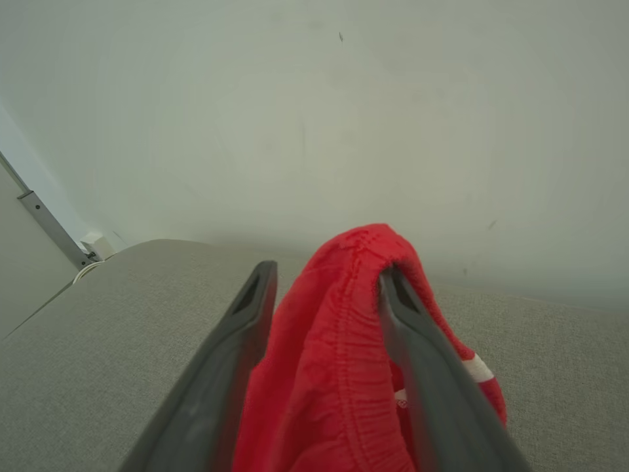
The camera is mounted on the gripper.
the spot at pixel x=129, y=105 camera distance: 0.516 m.
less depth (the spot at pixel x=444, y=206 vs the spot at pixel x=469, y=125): The spot at pixel x=469, y=125.
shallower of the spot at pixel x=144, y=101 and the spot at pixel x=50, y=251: The spot at pixel x=144, y=101.
